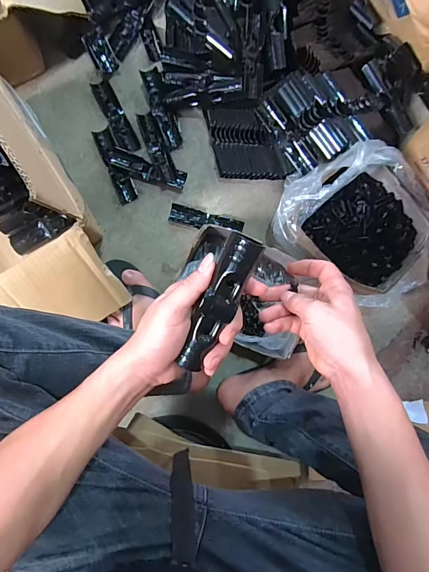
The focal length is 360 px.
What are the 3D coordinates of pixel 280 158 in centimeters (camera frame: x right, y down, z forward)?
(10.5, -20.3, 59.3)

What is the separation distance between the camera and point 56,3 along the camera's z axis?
55.0cm

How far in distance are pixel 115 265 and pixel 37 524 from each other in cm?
39.6

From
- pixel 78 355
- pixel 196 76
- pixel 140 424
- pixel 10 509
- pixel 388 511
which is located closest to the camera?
pixel 10 509

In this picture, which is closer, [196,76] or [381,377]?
[381,377]

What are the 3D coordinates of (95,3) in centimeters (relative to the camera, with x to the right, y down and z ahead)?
(-19.4, -45.9, 61.1)

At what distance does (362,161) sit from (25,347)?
47.7 centimetres

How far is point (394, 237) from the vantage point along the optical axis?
0.606m

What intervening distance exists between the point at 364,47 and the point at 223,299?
585 millimetres

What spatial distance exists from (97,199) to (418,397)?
66.1 centimetres

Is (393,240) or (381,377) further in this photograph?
(393,240)

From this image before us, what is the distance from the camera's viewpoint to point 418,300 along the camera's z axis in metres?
0.667

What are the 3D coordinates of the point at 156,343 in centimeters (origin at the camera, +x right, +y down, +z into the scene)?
(-5.0, 5.0, 31.0)

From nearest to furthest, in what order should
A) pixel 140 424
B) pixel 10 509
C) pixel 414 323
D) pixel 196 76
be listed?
pixel 10 509
pixel 140 424
pixel 196 76
pixel 414 323

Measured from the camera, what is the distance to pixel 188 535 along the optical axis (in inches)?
14.45

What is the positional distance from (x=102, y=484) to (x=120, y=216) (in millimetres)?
429

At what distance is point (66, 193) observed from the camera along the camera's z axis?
48.7cm

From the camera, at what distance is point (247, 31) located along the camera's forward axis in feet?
1.929

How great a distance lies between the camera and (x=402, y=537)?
0.296 meters

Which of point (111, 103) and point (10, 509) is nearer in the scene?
point (10, 509)

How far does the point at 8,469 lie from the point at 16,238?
0.418m

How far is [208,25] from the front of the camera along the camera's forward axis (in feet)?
1.940

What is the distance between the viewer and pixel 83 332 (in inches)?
16.59
